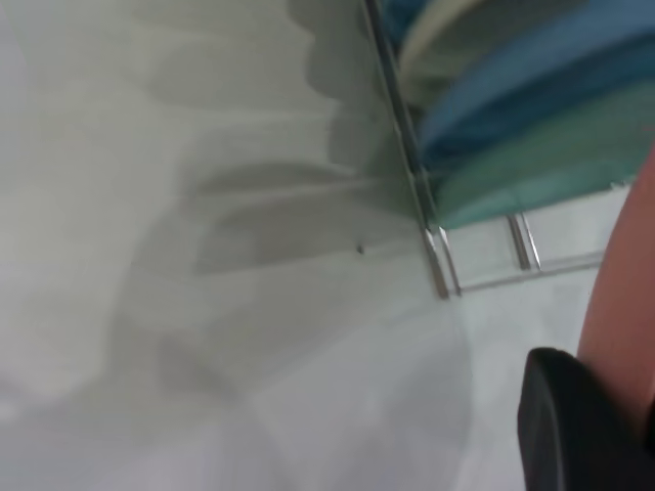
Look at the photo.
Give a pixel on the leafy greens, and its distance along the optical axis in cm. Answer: I can't find the leafy greens in this picture.
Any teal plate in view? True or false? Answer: True.
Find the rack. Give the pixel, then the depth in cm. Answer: 441,260, 33 cm
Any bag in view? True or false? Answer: False.
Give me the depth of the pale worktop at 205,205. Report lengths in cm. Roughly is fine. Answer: About 26 cm.
